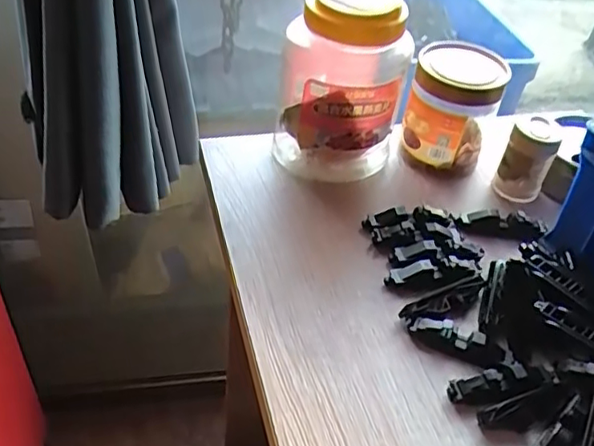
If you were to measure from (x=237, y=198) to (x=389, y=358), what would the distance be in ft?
0.669

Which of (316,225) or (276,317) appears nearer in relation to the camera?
(276,317)

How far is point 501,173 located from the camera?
59.6 centimetres

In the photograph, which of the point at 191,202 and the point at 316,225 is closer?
the point at 316,225

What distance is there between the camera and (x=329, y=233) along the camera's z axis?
55.3 cm

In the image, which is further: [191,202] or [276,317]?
[191,202]

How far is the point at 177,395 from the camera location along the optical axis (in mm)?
1229

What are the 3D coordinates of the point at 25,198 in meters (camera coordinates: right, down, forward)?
(-0.433, -0.039, 0.968)

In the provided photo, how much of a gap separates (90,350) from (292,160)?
43.48 inches

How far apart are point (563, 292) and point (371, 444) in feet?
0.639

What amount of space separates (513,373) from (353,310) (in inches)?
4.92

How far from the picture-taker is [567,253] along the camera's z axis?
50.5cm

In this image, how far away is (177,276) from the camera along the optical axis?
1.366 meters

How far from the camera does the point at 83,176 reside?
655 millimetres

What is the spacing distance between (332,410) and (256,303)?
104mm

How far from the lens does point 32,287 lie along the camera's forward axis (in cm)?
127.2

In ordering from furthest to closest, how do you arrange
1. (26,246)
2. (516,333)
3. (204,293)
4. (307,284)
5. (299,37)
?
(204,293)
(26,246)
(299,37)
(307,284)
(516,333)

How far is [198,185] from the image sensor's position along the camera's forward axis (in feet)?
3.861

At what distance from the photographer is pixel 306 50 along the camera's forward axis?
557 millimetres

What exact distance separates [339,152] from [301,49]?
0.334ft

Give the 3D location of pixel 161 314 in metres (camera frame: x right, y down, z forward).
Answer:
(-0.318, 0.216, 1.427)

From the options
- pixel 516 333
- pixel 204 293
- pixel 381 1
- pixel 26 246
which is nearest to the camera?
pixel 516 333

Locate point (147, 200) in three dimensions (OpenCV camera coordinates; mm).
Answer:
(-168, -26, 684)
